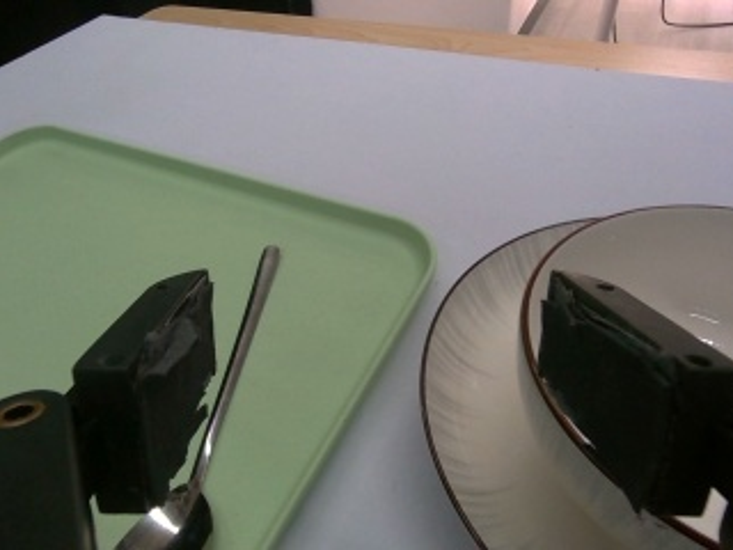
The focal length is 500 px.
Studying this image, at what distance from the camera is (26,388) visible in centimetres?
23.3

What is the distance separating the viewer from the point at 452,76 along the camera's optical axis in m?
0.410

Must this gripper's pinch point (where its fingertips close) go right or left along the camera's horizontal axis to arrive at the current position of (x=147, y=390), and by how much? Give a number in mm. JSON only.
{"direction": "left", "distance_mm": 32}

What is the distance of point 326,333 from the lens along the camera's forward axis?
24.2cm

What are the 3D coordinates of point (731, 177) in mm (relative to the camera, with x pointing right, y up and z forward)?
(209, 56, 297)

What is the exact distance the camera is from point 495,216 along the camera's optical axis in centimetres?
29.3

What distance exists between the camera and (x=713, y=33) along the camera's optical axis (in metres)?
1.775

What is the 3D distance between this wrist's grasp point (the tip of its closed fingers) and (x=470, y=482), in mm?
97

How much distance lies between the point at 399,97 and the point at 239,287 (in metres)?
0.217

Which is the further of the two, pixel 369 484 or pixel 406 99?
pixel 406 99

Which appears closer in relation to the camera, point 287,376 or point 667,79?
point 287,376

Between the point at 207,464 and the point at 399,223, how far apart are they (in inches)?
6.11

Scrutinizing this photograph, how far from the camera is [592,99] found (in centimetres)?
36.6

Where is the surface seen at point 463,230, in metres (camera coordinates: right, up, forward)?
(0.055, 0.025, 0.287)

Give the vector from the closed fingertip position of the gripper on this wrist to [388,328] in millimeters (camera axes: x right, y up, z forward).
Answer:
(8, -19, 128)

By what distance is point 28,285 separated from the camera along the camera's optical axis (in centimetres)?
28.4

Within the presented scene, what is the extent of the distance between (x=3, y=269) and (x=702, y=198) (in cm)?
41.5

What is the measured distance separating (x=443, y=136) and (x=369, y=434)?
0.739 ft

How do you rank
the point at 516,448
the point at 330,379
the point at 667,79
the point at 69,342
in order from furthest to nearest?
the point at 667,79, the point at 69,342, the point at 330,379, the point at 516,448

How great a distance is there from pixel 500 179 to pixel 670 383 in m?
0.260

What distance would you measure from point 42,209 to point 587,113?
387mm

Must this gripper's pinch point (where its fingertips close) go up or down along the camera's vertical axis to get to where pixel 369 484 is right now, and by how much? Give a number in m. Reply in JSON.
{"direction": "down", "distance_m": 0.075}

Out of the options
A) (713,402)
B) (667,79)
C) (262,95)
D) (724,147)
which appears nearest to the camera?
(713,402)

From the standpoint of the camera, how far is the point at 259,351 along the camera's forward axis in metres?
0.237

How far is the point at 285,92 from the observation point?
1.381 feet

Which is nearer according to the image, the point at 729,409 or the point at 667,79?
the point at 729,409

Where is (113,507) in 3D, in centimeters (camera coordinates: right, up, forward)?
(-3.7, -3.4, 7.0)
